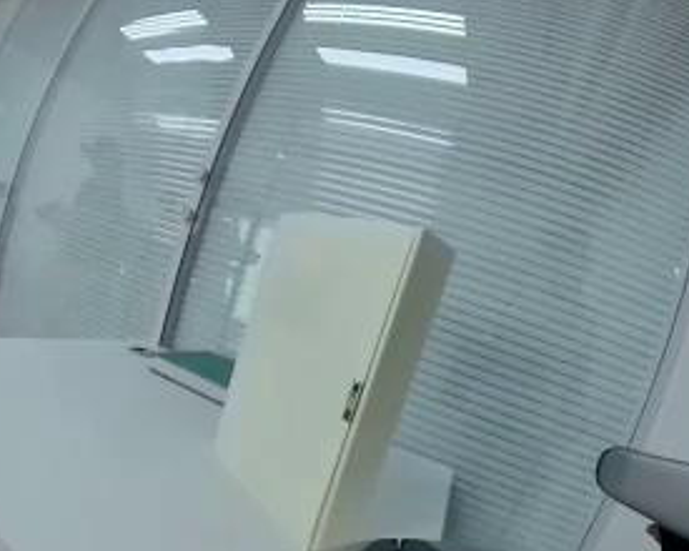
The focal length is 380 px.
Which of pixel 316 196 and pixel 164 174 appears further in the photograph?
pixel 164 174

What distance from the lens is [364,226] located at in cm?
35.6

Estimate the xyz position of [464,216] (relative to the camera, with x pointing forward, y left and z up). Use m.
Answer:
(0.722, -0.231, 0.120)

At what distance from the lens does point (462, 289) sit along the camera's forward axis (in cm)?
69.9

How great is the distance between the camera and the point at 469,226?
0.715 meters

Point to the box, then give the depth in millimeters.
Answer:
(329, 376), 330 millimeters

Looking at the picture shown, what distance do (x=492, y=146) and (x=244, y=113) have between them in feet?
1.966

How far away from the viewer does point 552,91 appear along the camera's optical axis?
0.707 metres

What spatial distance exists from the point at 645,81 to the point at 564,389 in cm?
68.3

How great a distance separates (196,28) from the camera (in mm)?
1072

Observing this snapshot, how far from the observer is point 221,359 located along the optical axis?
2.664ft

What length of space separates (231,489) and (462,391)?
0.458 meters

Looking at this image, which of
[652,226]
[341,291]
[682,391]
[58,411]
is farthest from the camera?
[652,226]

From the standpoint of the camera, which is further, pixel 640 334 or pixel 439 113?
pixel 439 113

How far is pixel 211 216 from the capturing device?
92.7cm

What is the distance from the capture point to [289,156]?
880mm

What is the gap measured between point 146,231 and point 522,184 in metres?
0.909

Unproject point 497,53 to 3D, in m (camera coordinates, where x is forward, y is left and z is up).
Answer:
(0.763, -0.316, 0.501)
